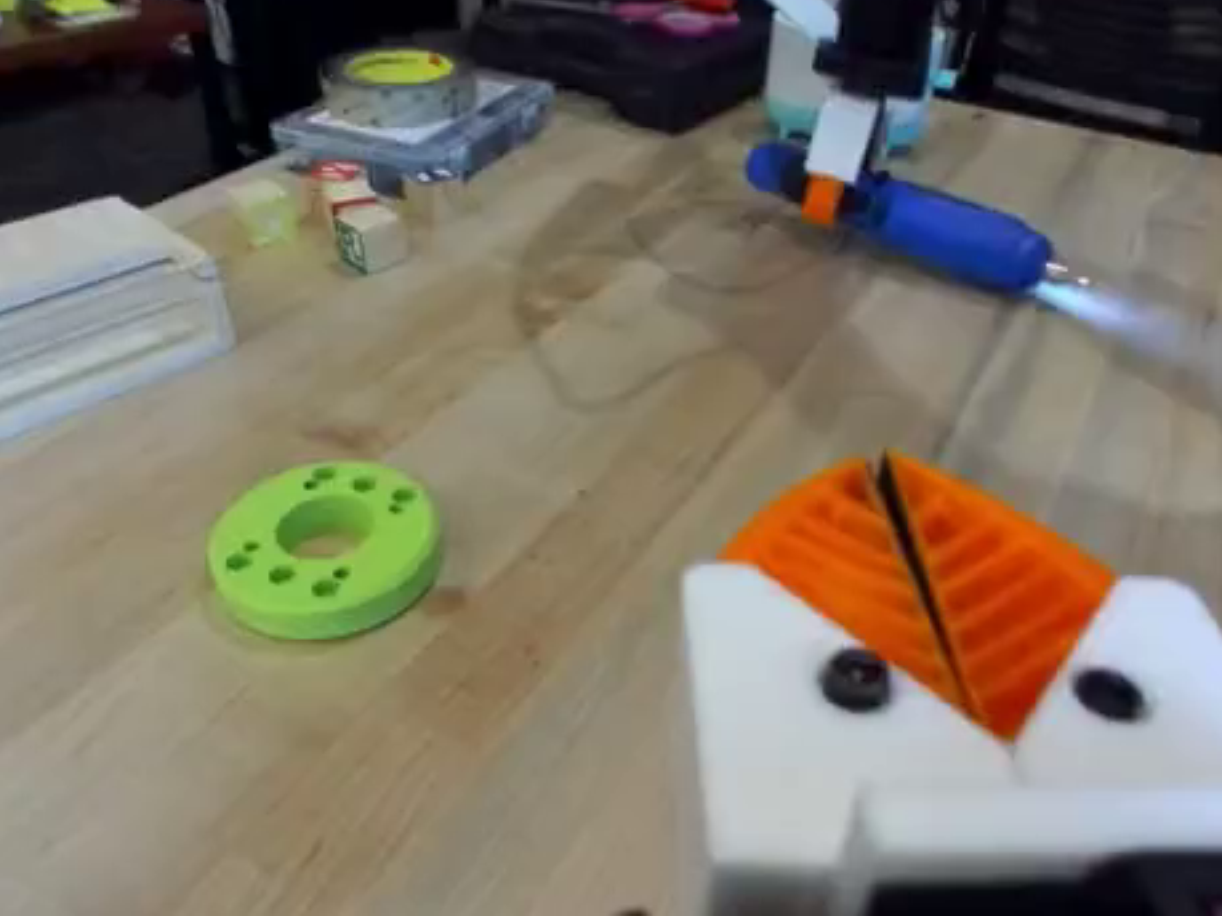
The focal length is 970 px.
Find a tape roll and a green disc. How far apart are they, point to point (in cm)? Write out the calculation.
Tape roll: at (395, 89), depth ≈ 68.5 cm
Green disc: at (323, 541), depth ≈ 40.3 cm
Offset across the image ≈ 29.5 cm
Depth offset = 68.5 − 40.3 = 28.2 cm
Total distance = √(offset across the image² + depth offset²) = √(29.5² + 28.2²) = 40.8 cm
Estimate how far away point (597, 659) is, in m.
0.366
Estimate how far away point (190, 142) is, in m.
3.022
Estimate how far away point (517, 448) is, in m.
0.466
